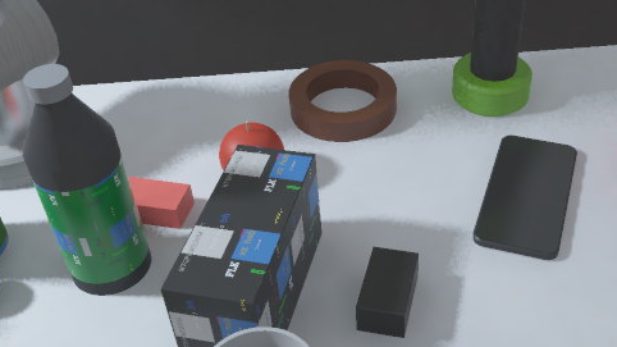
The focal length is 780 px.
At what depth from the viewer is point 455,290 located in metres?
0.628

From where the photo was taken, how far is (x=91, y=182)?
57.8 centimetres

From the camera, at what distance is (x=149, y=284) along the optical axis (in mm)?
658

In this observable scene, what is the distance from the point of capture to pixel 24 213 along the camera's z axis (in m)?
0.735

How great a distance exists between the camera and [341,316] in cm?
61.7

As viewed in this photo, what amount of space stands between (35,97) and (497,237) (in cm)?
38.0

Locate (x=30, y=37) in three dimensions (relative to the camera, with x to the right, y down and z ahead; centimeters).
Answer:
(-24.7, -12.1, 71.1)

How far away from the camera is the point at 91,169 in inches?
22.52

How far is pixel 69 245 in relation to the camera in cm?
61.7

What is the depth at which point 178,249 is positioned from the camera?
27.01 inches

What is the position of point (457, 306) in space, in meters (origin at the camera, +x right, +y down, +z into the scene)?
(0.119, 0.106, 0.615)
